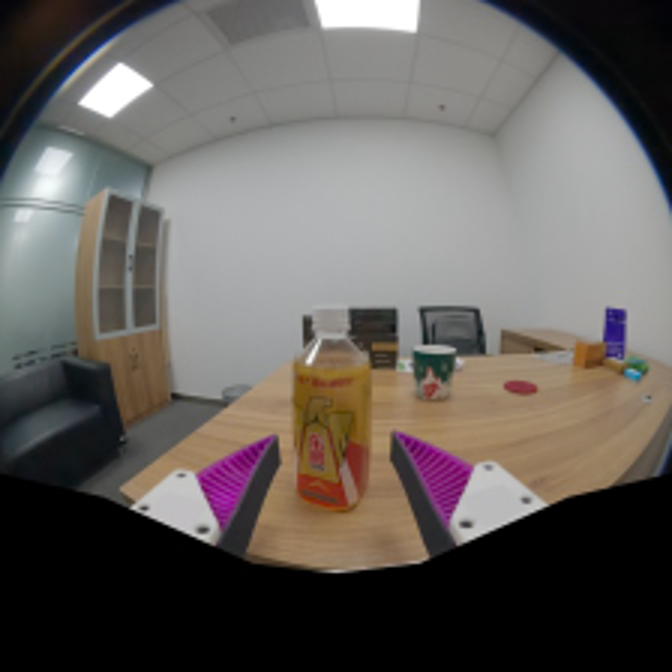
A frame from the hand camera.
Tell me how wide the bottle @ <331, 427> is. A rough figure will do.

Side to side, the width of the bottle @ <331, 427> is about 6 cm.

